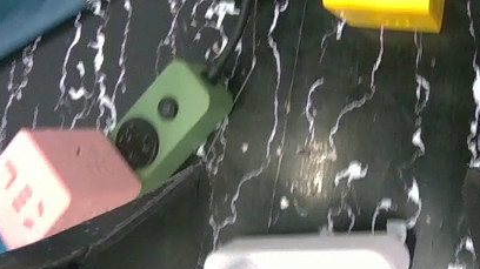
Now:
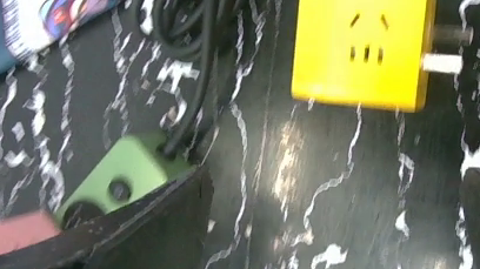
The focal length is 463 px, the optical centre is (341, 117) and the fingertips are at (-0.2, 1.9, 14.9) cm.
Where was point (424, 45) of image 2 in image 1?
out of view
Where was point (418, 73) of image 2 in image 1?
out of view
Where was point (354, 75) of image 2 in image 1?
out of view
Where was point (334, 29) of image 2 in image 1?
out of view
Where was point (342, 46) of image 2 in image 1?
out of view
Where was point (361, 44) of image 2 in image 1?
out of view
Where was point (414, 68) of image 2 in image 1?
out of view
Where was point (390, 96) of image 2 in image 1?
[407, 2]
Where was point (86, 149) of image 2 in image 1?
[138, 82]
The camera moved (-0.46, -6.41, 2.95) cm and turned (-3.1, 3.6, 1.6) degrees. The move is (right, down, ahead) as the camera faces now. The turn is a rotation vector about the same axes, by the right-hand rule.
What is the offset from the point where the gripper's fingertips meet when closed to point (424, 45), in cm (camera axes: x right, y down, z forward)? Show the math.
Same point in image 1: out of view, so can't triangulate
Estimated depth ≈ 20.8 cm
Right of the camera = (x - centre x) × depth / focal length = (424 - 341) × 20.8 / 463 = 3.7 cm
Down from the camera = (y - centre y) × depth / focal length = (45 - 117) × 20.8 / 463 = -3.2 cm
Offset = (right, down, depth) - fingertips = (3.7, -3.2, 20.8) - (-0.2, 1.9, 14.9) = (3.9, -5.1, 5.9) cm
If I closed now, would that point be between the fingertips? no
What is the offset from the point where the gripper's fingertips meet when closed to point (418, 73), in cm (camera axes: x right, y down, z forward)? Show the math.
Same point in image 1: out of view, so can't triangulate
Estimated depth ≈ 20.1 cm
Right of the camera = (x - centre x) × depth / focal length = (418 - 341) × 20.1 / 463 = 3.3 cm
Down from the camera = (y - centre y) × depth / focal length = (73 - 117) × 20.1 / 463 = -1.9 cm
Offset = (right, down, depth) - fingertips = (3.3, -1.9, 20.1) - (-0.2, 1.9, 14.9) = (3.5, -3.8, 5.2) cm
If I closed now, would that point be between the fingertips? no
